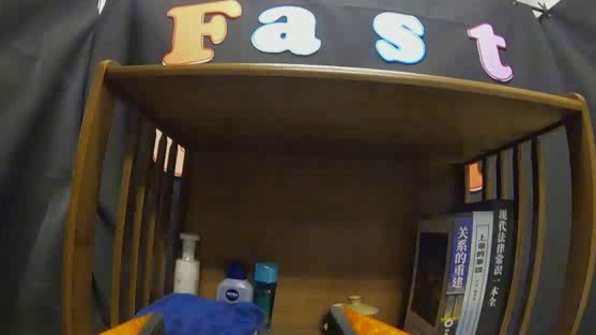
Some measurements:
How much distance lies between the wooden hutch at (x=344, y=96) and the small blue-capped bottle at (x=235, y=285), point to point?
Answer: 40.4 centimetres.
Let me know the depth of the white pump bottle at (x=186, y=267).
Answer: 57.8 centimetres.
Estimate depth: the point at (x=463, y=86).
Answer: 33.2 centimetres.
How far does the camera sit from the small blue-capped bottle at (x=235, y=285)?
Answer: 56.8 centimetres.
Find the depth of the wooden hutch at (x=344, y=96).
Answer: 38.2 centimetres.
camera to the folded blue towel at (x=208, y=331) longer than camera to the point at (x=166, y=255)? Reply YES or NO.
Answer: NO.
